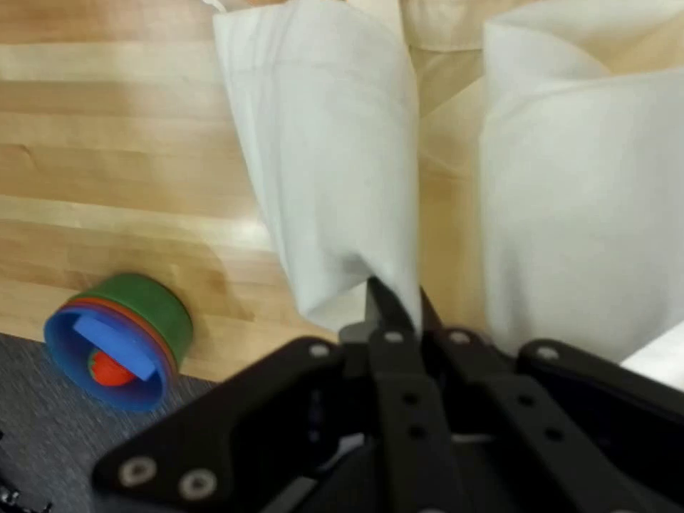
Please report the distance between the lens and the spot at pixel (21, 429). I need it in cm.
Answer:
Roughly 325.6 cm
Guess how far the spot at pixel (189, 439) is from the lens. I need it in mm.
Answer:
Roughly 88 mm
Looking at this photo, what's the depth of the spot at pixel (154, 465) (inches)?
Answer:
Roughly 3.2 in
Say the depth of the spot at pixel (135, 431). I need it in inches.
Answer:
Roughly 110.0 in
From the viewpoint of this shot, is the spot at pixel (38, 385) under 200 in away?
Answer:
Yep
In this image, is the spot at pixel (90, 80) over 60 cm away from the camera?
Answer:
Nope
